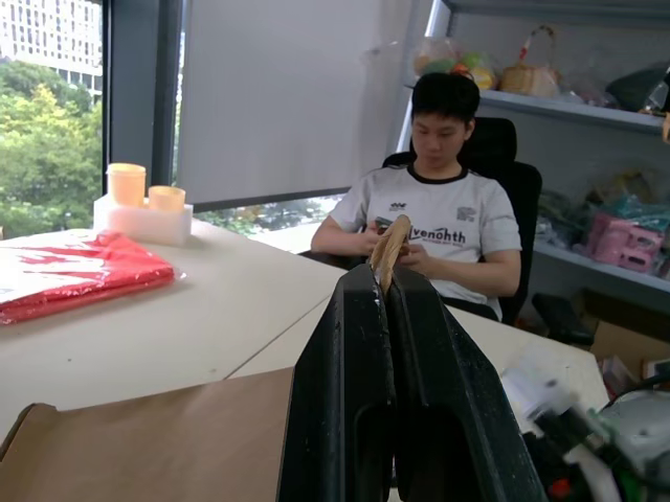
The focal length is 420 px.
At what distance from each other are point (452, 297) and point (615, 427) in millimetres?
805

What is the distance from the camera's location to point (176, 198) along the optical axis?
0.719 m

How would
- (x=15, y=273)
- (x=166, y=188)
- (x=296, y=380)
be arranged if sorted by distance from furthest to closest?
(x=166, y=188)
(x=15, y=273)
(x=296, y=380)

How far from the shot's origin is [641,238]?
135.9 cm

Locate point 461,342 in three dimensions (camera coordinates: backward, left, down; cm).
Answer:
(-6.8, -2.1, 1.5)

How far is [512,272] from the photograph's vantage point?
1061 millimetres

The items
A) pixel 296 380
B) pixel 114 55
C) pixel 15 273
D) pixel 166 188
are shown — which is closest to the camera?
pixel 296 380

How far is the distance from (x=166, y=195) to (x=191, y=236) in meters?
0.098

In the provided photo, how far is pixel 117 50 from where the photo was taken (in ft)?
3.448

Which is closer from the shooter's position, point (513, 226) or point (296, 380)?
point (296, 380)

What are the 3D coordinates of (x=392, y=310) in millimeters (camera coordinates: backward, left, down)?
(-76, -10, 11)

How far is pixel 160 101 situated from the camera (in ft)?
3.365

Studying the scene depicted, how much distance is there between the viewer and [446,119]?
3.451ft

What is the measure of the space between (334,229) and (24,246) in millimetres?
792

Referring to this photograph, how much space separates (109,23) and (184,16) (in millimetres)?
240

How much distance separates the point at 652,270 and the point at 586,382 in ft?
3.498

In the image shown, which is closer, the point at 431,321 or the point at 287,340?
the point at 431,321

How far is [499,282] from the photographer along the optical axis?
1.049 metres

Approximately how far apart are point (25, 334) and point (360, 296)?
0.479m

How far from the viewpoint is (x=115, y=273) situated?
1.712 feet

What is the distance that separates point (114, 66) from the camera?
41.87 inches

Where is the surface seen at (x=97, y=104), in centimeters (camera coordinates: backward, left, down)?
(-111.1, 64.4, -39.9)

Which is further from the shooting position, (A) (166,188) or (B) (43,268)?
(A) (166,188)
